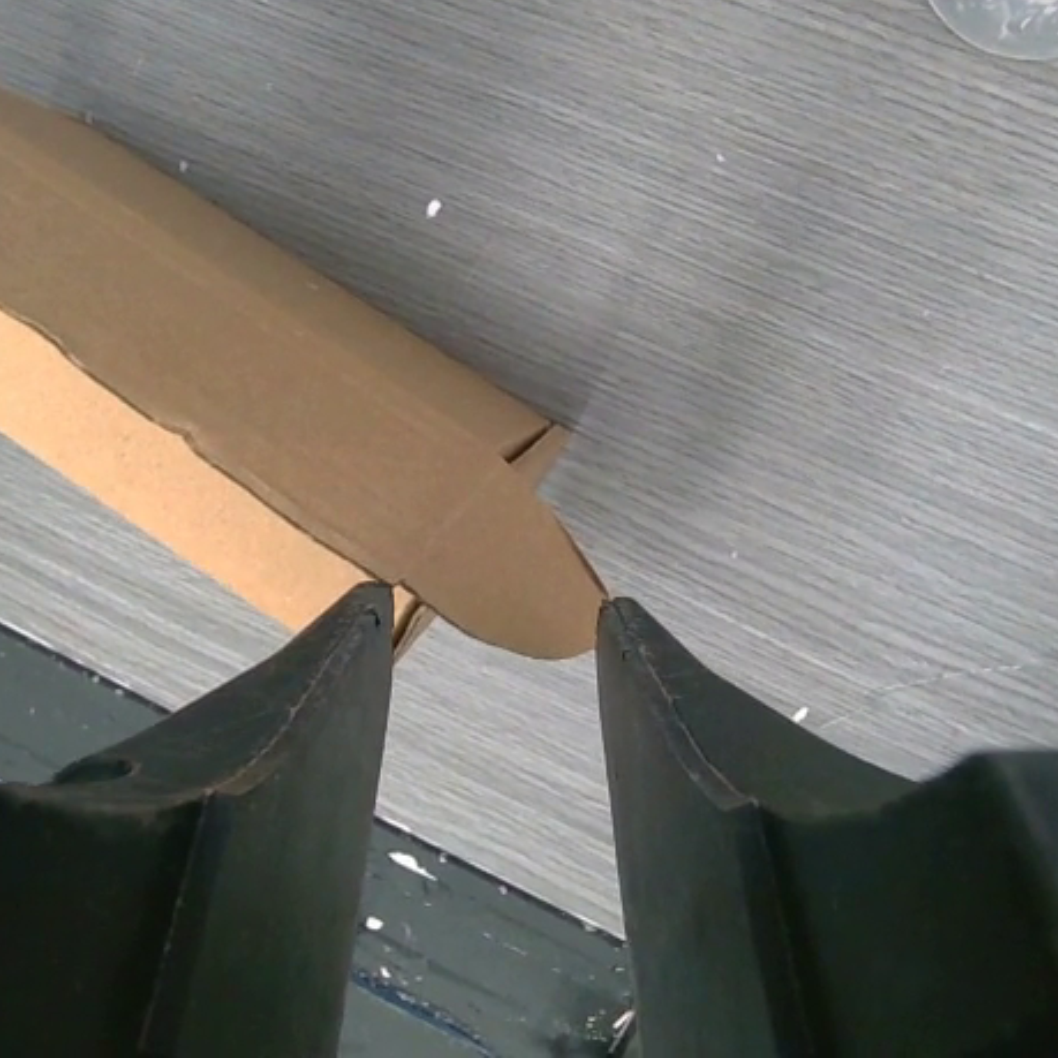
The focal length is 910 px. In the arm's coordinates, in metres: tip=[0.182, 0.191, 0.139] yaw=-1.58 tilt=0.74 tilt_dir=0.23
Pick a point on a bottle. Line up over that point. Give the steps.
Bottle: pixel (1015, 3)
Where the gripper would land: (495, 608)
Gap right in the picture ≈ 0.098 m
Gap up in the picture ≈ 0.123 m
Picture right, in the arm's axes = (cos(yaw), sin(yaw)) = (cos(-1.58), sin(-1.58)) = (-0.009, -1.000)
Picture up, in the arm's axes = (-sin(yaw), cos(yaw)) = (1.000, -0.009)
Move = gap right × picture right + gap up × picture up = 0.098 × (-0.009, -1.000) + 0.123 × (1.000, -0.009) = (0.122, -0.099) m
Goal = tip + move = (0.182, 0.191) + (0.122, -0.099) = (0.304, 0.092) m
Length of the move = √(0.122² + (-0.099)²) = 0.157 m
Already lined up (within 0.02 m)? 0.157 ≥ 0.02, so no
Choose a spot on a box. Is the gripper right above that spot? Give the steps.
Box: pixel (206, 383)
Where the gripper would land: (495, 608)
Gap right in the picture ≈ -0.050 m
Gap up in the picture ≈ 0.037 m
Picture right, in the arm's axes = (cos(yaw), sin(yaw)) = (cos(-1.58), sin(-1.58)) = (-0.009, -1.000)
Picture up, in the arm's axes = (-sin(yaw), cos(yaw)) = (1.000, -0.009)
Move = gap right × picture right + gap up × picture up = -0.050 × (-0.009, -1.000) + 0.037 × (1.000, -0.009) = (0.037, 0.050) m
Goal = tip + move = (0.182, 0.191) + (0.037, 0.050) = (0.219, 0.241) m
Length of the move = √(0.037² + 0.050²) = 0.062 m
Lined up (within 0.02 m)? 0.062 ≥ 0.02, so no
